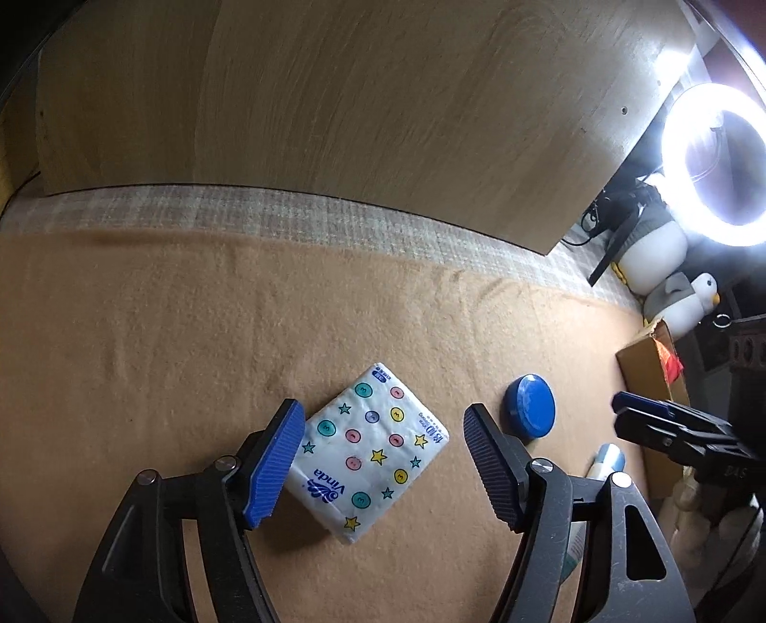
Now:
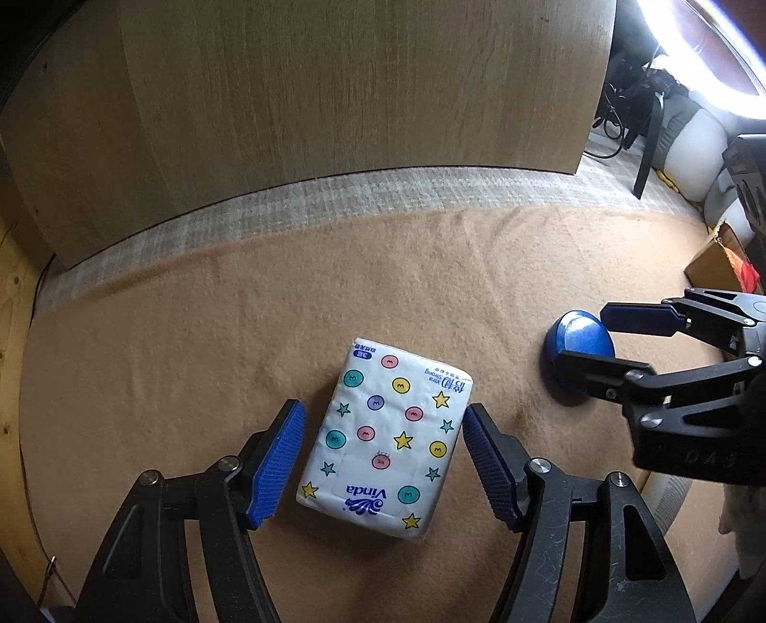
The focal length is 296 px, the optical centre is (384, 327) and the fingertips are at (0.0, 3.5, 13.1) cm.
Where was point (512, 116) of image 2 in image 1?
[520, 199]
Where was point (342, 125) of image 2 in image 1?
[386, 159]
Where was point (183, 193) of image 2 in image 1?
[207, 161]
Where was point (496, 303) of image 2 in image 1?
[475, 356]
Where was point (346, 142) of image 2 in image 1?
[382, 176]
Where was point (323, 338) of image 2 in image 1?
[338, 358]
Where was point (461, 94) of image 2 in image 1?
[491, 169]
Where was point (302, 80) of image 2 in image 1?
[376, 104]
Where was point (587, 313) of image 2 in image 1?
[540, 378]
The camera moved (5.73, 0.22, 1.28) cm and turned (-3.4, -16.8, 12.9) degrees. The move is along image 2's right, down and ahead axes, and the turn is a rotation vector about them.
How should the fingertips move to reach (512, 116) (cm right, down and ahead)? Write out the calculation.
Match in image 1: (520, 199)
Lens distortion: too large to triangulate
Estimated depth ≈ 18.1 cm
Right of the camera ≈ 10.6 cm
Down from the camera ≈ -17.4 cm
From the fingertips = (right, down, depth) − fingertips = (10.6, -17.4, 18.1) − (0.0, 3.5, 13.1) = (10.6, -20.9, 5.0) cm
Would the fingertips close on that exact spot? no
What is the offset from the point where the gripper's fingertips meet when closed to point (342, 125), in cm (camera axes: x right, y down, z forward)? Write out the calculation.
Match in image 1: (386, 159)
Lens distortion: large, but it has little effect on this depth
Corrected for the turn = (386, 159) rotated by (3.4, 16.8, -12.9) degrees = (433, 124)
Disparity in x = 433 − 342 = 91 px
Pixels from centre = 433 − 384 = 49 px
Depth = (focal length × move right − pixels from centre × move ahead) / disparity = (296 × 5.73 − 49 × 1.28) / 91 = (1696.08 − 62.72) / 91 = 1633.36 / 91 = 17.9 cm
Right of the camera ≈ -3.1 cm
Down from the camera ≈ -14.8 cm
From the fingertips = (right, down, depth) − fingertips = (-3.1, -14.8, 17.9) − (0.0, 3.5, 13.1) = (-3.1, -18.3, 4.8) cm
Would the fingertips close on that exact spot? no
